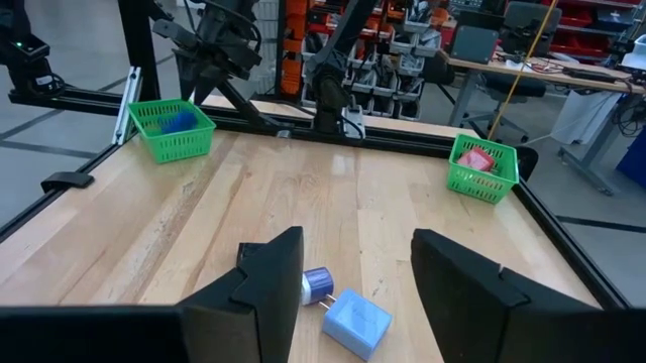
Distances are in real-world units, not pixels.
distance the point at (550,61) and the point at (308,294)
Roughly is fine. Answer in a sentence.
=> The point at (550,61) and the point at (308,294) sit about 2787 mm from each other.
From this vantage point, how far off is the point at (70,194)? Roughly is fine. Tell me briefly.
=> The point at (70,194) is at a depth of 453 mm.
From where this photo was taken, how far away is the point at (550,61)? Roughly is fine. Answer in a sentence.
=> The distance from the camera to the point at (550,61) is 2344 mm.
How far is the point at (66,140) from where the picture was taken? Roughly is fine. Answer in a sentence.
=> In this image, the depth of the point at (66,140) is roughly 2033 mm.
